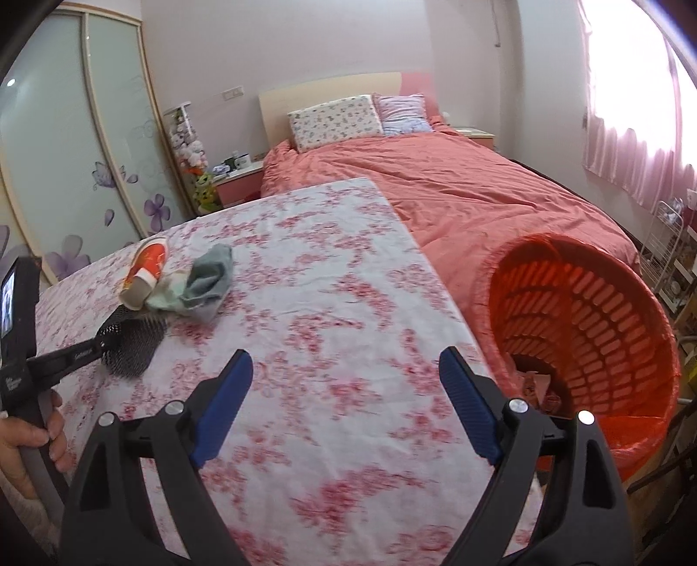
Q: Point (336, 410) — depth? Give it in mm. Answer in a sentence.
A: Point (336, 410) is at a depth of 154 mm.
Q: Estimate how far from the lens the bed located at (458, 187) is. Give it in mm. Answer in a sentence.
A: The z-distance from the camera to the bed located at (458, 187) is 989 mm.
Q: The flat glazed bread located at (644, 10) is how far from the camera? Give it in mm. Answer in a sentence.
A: I'd need a view that shows the flat glazed bread, and this one doesn't.
